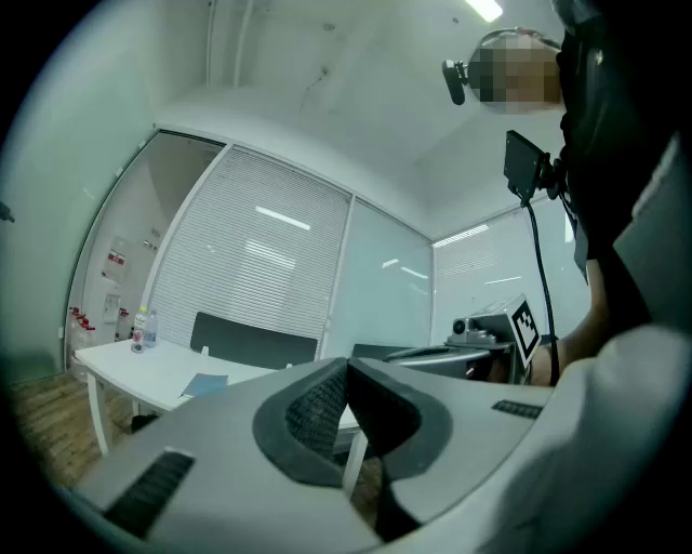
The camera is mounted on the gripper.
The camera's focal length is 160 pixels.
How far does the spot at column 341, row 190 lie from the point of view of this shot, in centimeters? 149.3 cm
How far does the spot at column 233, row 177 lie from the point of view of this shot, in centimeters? 103.9 cm
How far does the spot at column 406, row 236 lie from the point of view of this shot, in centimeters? 180.8 cm
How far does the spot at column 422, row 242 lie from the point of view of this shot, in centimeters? 193.7 cm
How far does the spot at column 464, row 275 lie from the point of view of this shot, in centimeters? 159.2 cm
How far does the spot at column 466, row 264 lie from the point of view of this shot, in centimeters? 160.8 cm
